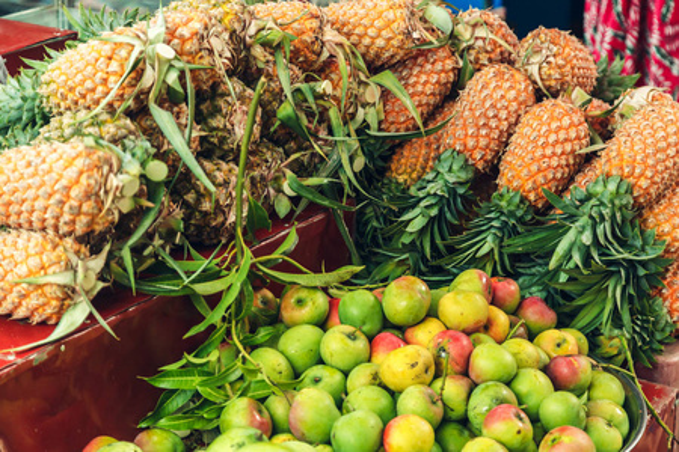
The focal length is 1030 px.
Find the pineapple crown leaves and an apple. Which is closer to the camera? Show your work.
Pineapple crown leaves: pixel (491, 234), depth ≈ 157.3 cm
Apple: pixel (313, 415), depth ≈ 118.1 cm
Compare the depths: 118.1 < 157.3
Closer to the camera: apple
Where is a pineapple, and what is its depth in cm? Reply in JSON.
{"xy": [545, 151], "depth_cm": 155.9}
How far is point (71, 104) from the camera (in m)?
1.329
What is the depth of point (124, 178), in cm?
124.4
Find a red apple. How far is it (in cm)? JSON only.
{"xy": [571, 372], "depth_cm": 128.0}
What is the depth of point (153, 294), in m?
1.326
